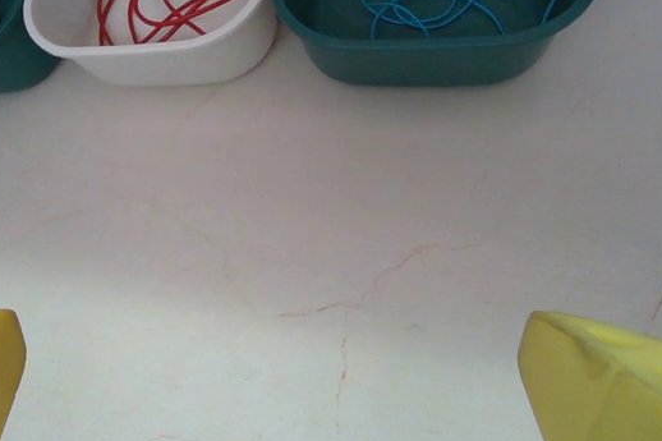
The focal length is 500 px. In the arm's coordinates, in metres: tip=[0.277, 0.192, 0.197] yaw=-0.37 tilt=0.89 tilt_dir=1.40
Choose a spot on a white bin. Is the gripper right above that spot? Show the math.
White bin: pixel (152, 63)
Spot straight below the gripper: (351, 359)
Offset right in the picture: about -0.105 m
Offset up in the picture: about 0.163 m
Picture right, in the arm's axes = (cos(yaw), sin(yaw)) = (cos(-0.37), sin(-0.37)) = (0.932, -0.362)
Picture up, in the arm's axes = (-sin(yaw), cos(yaw)) = (0.362, 0.932)
Move = offset right * picture right + offset up * picture up = -0.105 * (0.932, -0.362) + 0.163 * (0.362, 0.932) = (-0.039, 0.190) m
Target = tip + move = (0.277, 0.192) + (-0.039, 0.190) = (0.238, 0.382) m
Length of the move = sqrt((-0.039)^2 + 0.190^2) = 0.194 m
Lined up (within 0.02 m)? 0.194 >= 0.02, so no
